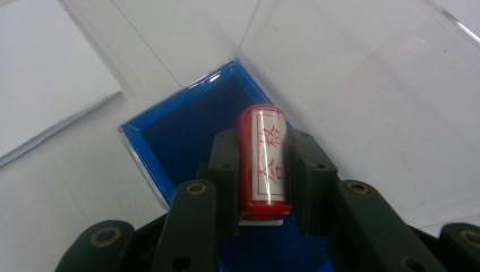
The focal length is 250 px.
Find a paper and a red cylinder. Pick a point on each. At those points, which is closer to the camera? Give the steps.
Paper: pixel (57, 79), depth ≈ 15.8 cm
Red cylinder: pixel (265, 206), depth ≈ 8.6 cm
Comparison: 8.6 < 15.8
Closer to the camera: red cylinder
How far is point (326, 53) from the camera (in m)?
0.185
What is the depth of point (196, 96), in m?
0.151
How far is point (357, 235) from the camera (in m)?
0.056
